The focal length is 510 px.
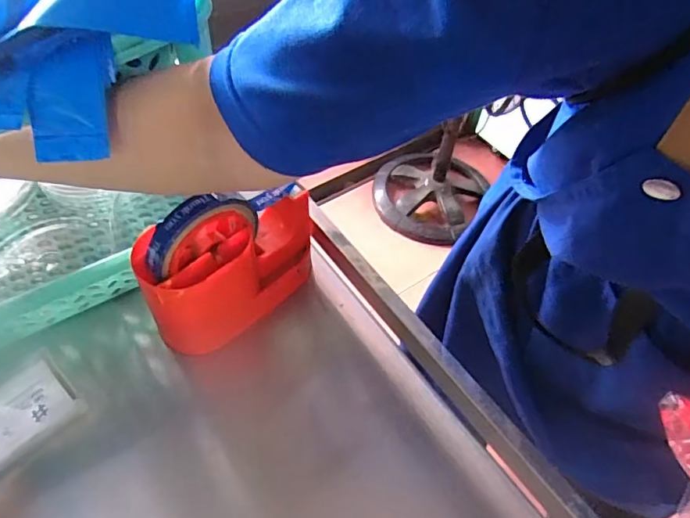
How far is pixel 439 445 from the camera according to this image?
0.421 m

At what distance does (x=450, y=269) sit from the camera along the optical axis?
1.880ft

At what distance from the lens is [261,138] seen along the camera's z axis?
261 millimetres

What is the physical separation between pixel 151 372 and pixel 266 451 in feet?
0.376

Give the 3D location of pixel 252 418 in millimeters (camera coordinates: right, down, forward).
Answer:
(-77, 132, 424)

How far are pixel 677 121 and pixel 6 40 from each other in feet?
1.028

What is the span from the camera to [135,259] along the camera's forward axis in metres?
0.374

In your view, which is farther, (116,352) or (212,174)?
(116,352)

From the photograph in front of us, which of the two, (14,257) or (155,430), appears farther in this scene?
(14,257)

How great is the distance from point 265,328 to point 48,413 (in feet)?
0.582

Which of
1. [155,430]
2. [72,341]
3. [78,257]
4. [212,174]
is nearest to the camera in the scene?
[212,174]

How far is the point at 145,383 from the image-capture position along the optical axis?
1.359 ft

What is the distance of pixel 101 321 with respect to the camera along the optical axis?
444mm

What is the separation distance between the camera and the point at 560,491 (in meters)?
0.326

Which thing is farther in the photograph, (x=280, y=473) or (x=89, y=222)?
(x=89, y=222)

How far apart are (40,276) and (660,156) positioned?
0.484m

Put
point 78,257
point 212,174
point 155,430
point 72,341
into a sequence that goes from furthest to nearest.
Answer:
point 78,257 > point 72,341 > point 155,430 > point 212,174

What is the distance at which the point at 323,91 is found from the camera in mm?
228

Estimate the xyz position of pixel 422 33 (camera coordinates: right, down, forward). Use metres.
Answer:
(0.029, -0.085, 0.194)

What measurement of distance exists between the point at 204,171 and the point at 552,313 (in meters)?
0.329

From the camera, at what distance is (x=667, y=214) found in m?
0.235

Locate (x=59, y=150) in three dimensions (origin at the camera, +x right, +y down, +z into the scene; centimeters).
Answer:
(-15.4, -5.8, 27.3)
